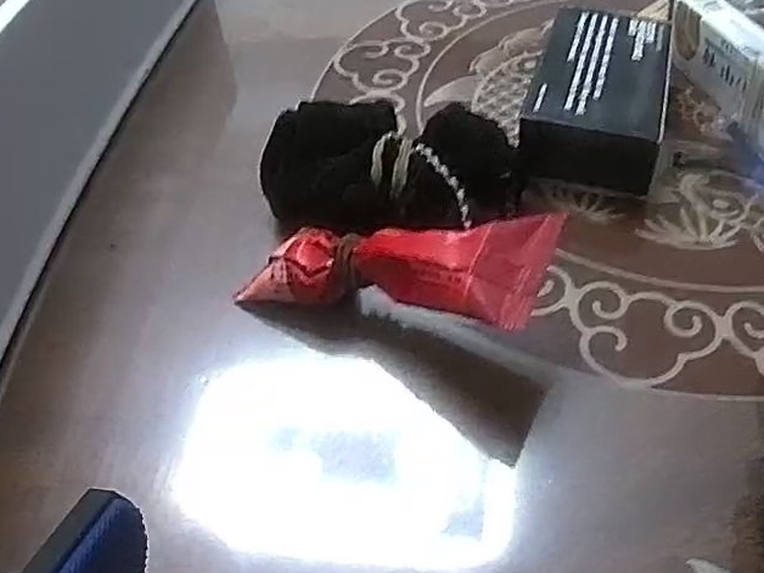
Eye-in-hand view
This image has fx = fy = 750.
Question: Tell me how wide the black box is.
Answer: The black box: about 6.1cm.

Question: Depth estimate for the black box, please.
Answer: 32.1cm or so.

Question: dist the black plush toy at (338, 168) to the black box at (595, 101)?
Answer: 11.6cm or so.

